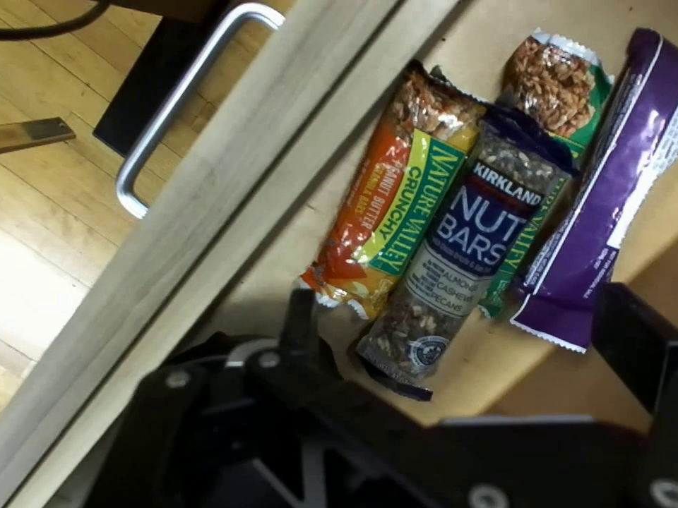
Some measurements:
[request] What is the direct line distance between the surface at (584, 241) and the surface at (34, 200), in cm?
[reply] Approx. 107.0 cm
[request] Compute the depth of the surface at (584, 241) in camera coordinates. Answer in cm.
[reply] Approx. 23.5 cm
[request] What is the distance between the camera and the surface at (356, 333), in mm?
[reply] Approx. 288 mm
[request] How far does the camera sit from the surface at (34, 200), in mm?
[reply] Approx. 1031 mm
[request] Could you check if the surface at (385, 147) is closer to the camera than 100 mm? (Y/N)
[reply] N
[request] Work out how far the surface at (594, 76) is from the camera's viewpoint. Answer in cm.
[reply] Approx. 21.9 cm
